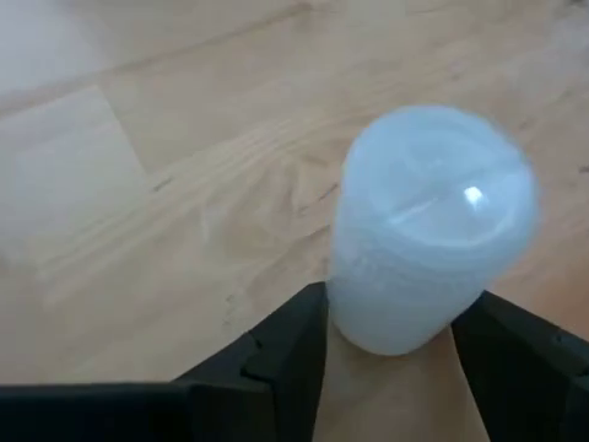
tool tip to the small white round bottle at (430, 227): 4.5cm
